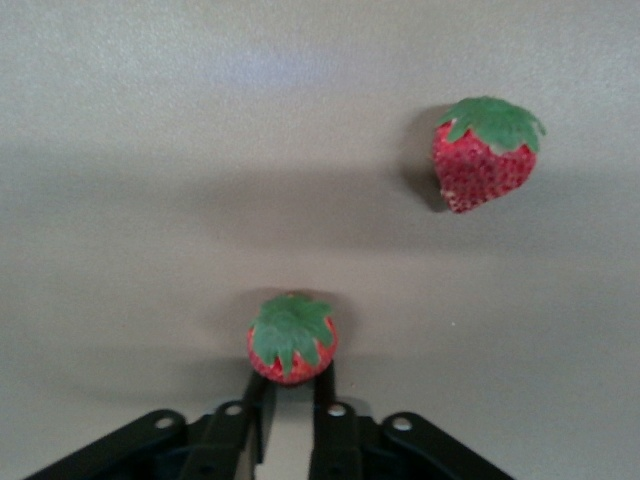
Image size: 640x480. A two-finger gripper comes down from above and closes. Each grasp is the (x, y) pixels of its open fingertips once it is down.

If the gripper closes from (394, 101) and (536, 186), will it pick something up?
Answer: Yes

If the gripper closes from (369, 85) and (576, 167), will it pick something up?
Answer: Yes

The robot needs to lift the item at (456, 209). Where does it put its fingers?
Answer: [[394, 126], [528, 183]]

